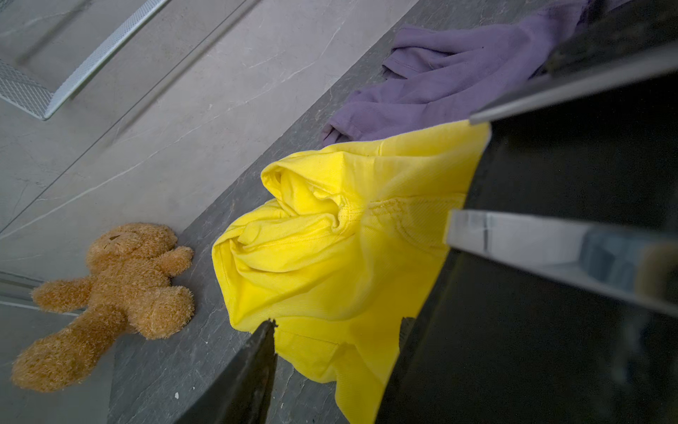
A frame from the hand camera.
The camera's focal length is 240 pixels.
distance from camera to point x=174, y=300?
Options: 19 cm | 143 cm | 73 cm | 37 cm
37 cm
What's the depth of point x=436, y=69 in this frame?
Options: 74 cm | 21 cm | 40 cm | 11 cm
40 cm
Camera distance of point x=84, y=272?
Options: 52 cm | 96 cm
52 cm
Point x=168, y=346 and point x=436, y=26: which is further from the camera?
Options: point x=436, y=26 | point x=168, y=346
point x=436, y=26
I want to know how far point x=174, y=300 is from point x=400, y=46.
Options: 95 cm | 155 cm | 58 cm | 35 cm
58 cm
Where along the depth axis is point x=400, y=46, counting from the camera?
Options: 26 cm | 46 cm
46 cm
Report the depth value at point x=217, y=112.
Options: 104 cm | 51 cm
51 cm
